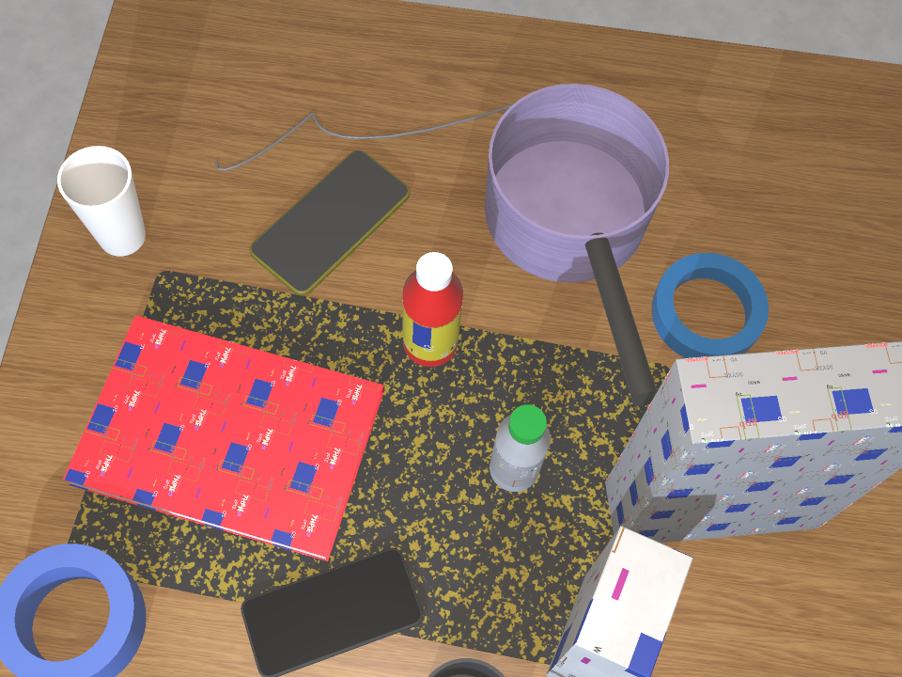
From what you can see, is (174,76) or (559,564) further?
(174,76)

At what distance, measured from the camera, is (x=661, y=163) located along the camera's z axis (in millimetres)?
1075

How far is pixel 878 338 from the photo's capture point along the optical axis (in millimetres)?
1102

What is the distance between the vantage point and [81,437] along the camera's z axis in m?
1.010

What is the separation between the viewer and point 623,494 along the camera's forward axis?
95.7 centimetres

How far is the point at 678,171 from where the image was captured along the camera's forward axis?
3.835 ft

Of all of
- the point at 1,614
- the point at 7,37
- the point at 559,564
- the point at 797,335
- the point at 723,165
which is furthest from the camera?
the point at 7,37

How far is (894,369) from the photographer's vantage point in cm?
76.3

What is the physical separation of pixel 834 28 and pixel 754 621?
1495 millimetres

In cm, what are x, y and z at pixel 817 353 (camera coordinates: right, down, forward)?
(24.9, 1.0, 76.6)

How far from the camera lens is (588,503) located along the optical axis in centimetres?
102.2

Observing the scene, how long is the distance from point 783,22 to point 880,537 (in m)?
1.385

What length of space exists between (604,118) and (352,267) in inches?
11.46

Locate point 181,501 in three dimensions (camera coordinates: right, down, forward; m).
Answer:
(-0.236, 0.143, 0.990)

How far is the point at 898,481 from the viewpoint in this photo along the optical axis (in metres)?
1.044

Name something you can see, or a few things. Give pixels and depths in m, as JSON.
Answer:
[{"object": "phone", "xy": [331, 612], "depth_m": 0.966}]

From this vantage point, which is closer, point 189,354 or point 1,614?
point 1,614

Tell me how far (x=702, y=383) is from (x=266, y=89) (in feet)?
2.091
